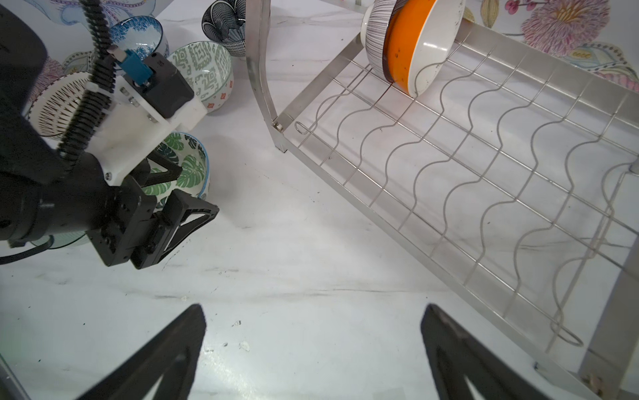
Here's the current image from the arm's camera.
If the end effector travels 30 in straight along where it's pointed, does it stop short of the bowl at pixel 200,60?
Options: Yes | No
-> No
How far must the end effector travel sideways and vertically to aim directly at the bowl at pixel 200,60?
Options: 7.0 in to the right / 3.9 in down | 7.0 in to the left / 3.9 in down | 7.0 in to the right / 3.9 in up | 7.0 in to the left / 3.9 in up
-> 7.0 in to the left / 3.9 in up
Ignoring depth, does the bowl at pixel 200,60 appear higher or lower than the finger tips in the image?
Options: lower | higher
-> higher
